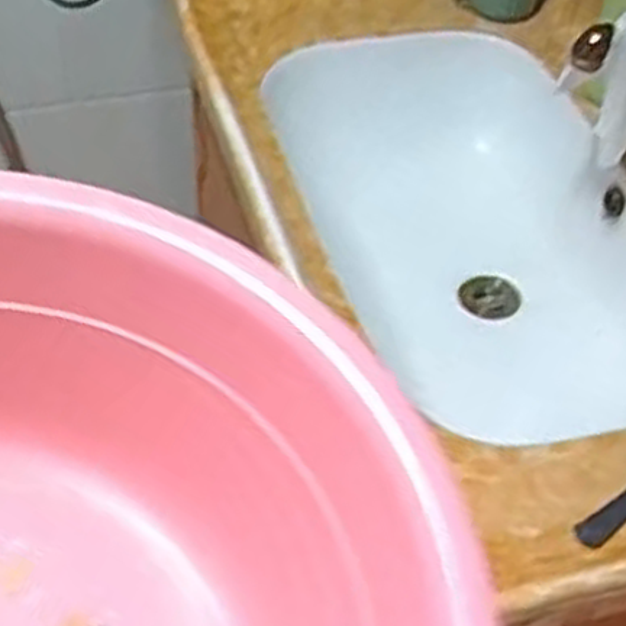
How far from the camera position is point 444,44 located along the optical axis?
1154mm

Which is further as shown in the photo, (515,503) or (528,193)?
(528,193)

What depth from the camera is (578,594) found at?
0.647 meters

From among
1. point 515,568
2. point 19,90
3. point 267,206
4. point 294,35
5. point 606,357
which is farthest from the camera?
point 19,90

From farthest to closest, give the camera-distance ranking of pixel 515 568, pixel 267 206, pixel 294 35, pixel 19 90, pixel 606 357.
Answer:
1. pixel 19 90
2. pixel 294 35
3. pixel 606 357
4. pixel 267 206
5. pixel 515 568

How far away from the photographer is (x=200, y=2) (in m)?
1.162

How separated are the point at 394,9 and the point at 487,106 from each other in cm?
17.7

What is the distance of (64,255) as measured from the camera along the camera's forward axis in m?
0.565

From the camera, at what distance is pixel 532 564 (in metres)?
0.698

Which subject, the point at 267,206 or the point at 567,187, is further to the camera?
the point at 567,187

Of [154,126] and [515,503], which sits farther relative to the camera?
[154,126]

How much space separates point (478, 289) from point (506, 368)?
0.096 meters

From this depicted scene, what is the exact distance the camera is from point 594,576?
25.63 inches

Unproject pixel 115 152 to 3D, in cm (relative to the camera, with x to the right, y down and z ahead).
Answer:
(-26.2, -21.2, 139.2)

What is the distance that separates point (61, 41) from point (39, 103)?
86 millimetres

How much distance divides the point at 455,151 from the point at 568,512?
0.545m

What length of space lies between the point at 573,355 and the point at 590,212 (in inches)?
5.90

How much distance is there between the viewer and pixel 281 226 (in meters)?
0.891

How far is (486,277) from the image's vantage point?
111.9 centimetres

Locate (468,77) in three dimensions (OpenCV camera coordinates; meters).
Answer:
(0.171, -0.259, 1.147)

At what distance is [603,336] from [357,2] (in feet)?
1.582

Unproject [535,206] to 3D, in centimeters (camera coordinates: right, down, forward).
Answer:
(23.9, -11.5, 112.1)

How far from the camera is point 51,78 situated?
1314 mm
